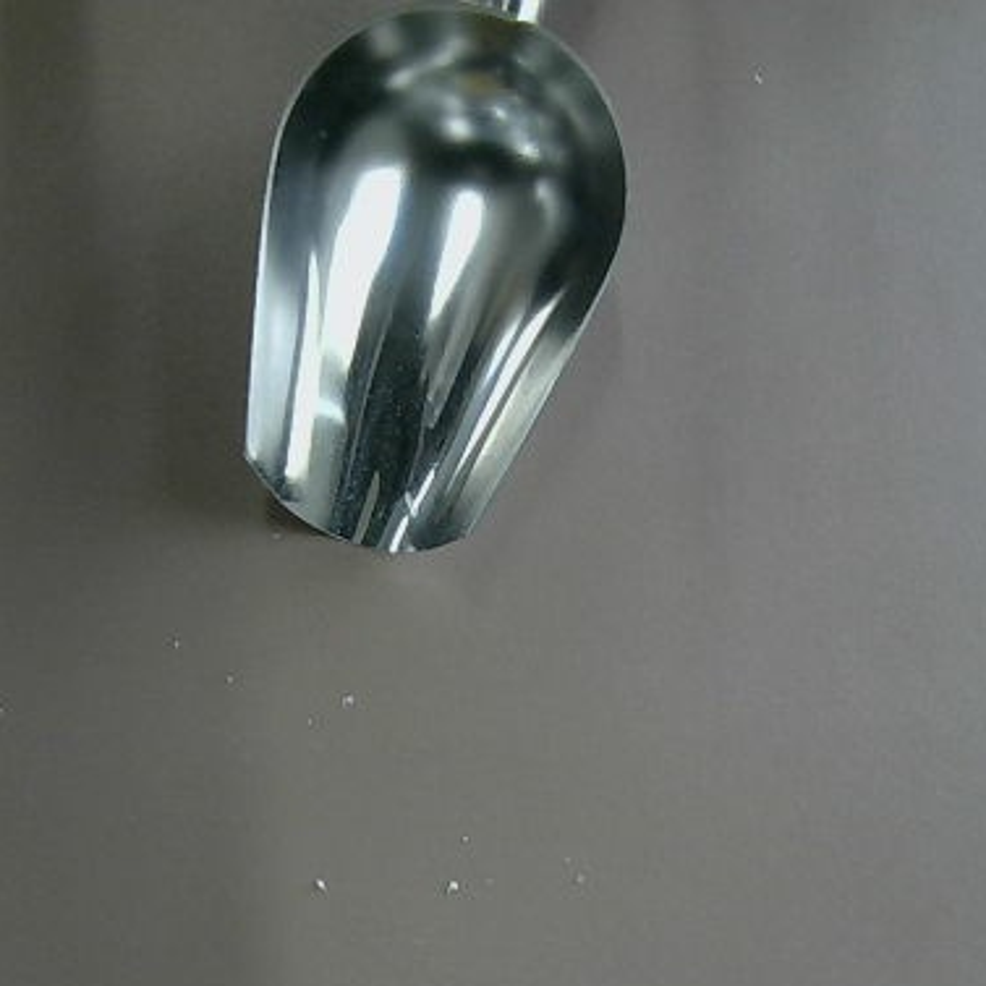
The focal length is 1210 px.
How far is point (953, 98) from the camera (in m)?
0.37
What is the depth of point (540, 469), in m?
0.36
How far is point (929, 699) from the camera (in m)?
0.37
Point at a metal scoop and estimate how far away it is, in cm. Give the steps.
Location: (448, 168)
Opposite edges: (263, 246), (596, 296)
Size in pixels = √((596 - 263)² + (296 - 246)²) = 337 px
Real size ≈ 9.1 cm
Distance from the camera = focal length · real size / size in pixels = 1210 · 9.1 / 337 = 32.7 cm
